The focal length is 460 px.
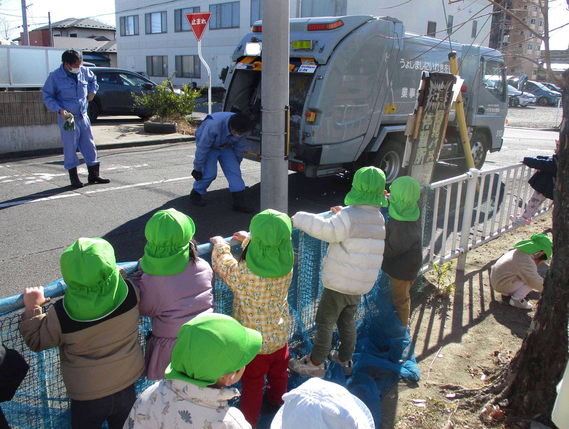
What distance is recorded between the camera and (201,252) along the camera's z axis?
259 centimetres

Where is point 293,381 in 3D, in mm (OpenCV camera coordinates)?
(58, 1132, 3117)

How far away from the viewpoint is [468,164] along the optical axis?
5637mm

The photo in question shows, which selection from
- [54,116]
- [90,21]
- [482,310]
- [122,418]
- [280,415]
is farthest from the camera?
[90,21]

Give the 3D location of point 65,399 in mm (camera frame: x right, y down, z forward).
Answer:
(-1067, 903, 2236)

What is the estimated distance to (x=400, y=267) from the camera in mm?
3469

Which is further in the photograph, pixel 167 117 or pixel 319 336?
pixel 167 117

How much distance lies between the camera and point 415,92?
8078 millimetres

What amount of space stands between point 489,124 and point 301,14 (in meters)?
18.0

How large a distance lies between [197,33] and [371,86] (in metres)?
5.98

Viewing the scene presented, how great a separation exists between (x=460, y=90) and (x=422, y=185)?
2.29 metres

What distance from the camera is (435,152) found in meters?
4.92

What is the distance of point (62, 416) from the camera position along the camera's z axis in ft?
7.39

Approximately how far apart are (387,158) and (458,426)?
19.2ft

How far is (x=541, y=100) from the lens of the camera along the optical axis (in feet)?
99.3

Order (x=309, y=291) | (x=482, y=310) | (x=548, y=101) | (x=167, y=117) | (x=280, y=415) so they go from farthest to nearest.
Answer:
(x=548, y=101), (x=167, y=117), (x=482, y=310), (x=309, y=291), (x=280, y=415)

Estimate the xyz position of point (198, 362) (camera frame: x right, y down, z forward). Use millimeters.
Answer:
(-296, 511, 1583)

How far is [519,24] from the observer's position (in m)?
2.96

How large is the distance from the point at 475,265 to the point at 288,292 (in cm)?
304

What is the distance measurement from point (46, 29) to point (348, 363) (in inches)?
2355

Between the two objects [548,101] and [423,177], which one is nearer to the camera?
[423,177]

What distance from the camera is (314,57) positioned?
22.1 ft

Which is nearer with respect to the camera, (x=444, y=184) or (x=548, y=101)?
(x=444, y=184)
